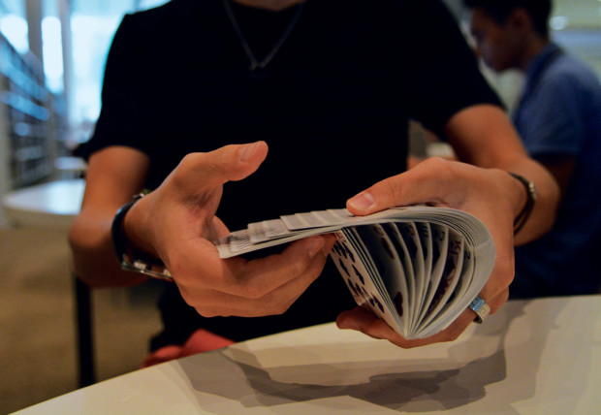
the leather bracelet at x=127, y=254 depth value: 47.5 cm
the leather bracelet at x=127, y=254 to the fanned playing cards at x=392, y=260 dist: 22.5 cm
further back: the point at x=115, y=134 or the fanned playing cards: the point at x=115, y=134
distance from camera to the point at x=212, y=93: 63.9 cm
camera range to the point at x=325, y=201: 64.1 cm
the point at x=259, y=119 depth: 63.5 cm
Distance (the point at x=259, y=119, the point at x=325, y=201): 10.7 cm
line length the point at x=212, y=93 to the point at x=115, y=134: 10.7 cm
